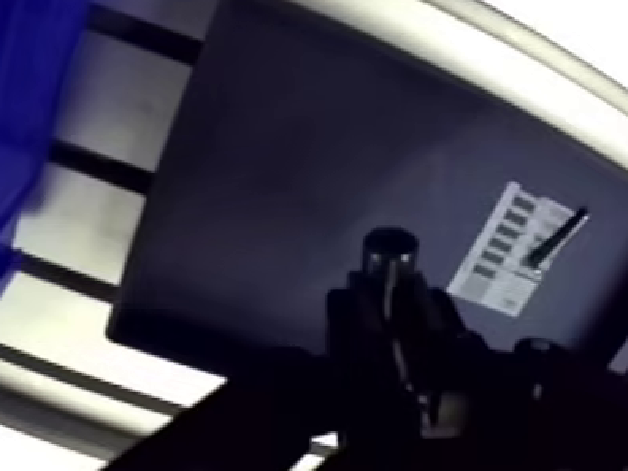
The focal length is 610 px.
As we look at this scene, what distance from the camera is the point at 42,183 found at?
20.6 cm

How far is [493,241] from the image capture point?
0.224 m

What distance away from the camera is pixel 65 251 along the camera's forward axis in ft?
0.721

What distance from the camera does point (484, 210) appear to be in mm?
217

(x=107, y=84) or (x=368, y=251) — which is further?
(x=107, y=84)

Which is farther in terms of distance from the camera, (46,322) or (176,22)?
(46,322)

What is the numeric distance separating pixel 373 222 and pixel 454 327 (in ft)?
0.246

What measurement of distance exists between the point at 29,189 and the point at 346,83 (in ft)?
0.366

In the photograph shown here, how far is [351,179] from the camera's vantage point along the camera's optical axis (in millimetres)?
208

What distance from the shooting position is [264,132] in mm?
197

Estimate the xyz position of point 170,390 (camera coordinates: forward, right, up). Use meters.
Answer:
(0.252, -0.062, -0.067)

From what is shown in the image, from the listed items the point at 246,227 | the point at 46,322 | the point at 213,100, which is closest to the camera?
the point at 213,100

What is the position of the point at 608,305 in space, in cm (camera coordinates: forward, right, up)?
(24.0, 12.8, -3.0)

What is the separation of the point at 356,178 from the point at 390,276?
52 mm

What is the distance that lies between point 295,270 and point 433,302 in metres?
0.074

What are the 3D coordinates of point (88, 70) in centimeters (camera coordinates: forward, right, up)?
(18.9, -7.5, 5.6)

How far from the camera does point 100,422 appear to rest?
10.22 inches

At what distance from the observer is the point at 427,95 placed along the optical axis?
0.641 feet

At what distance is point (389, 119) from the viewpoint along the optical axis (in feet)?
0.652

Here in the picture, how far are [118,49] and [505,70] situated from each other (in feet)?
0.432

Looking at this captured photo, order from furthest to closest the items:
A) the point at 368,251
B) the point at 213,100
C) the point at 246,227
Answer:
the point at 246,227
the point at 213,100
the point at 368,251

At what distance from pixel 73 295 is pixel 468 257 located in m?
0.154
